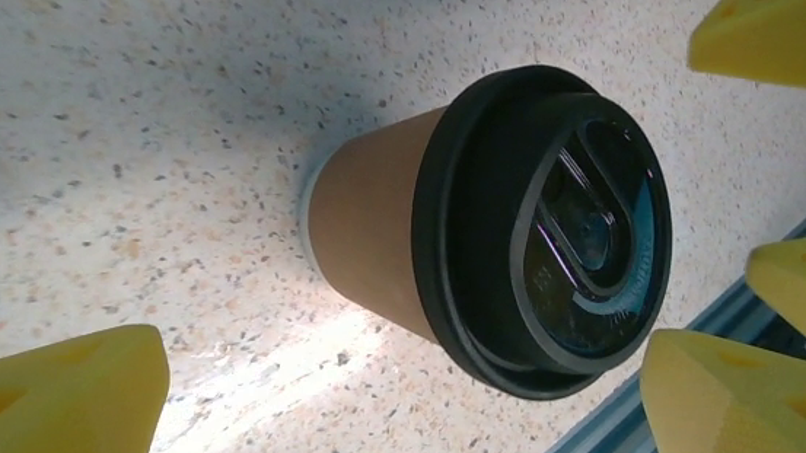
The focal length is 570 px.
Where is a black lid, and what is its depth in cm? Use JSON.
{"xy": [542, 214], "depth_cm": 13.2}
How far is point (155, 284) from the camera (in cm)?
17.7
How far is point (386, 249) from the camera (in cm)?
14.8
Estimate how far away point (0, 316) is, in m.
0.15
